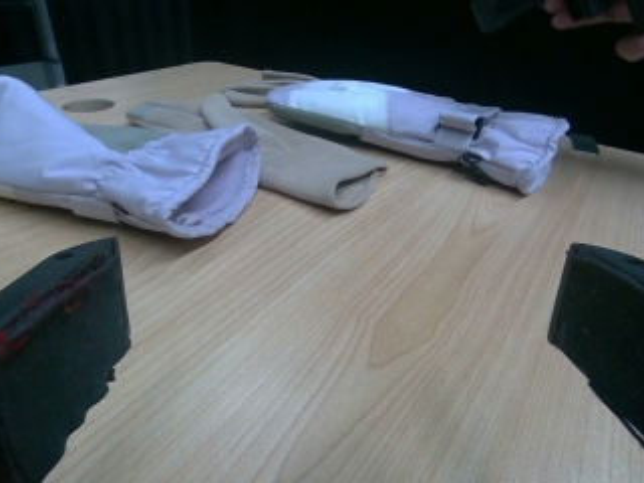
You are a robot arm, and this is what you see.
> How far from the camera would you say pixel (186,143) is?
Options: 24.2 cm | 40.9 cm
24.2 cm
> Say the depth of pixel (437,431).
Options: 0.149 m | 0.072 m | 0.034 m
0.149 m
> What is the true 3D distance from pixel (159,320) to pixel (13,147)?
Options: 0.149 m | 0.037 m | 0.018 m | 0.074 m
0.149 m
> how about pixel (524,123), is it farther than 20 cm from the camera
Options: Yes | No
Yes
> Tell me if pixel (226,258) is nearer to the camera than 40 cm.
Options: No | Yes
Yes
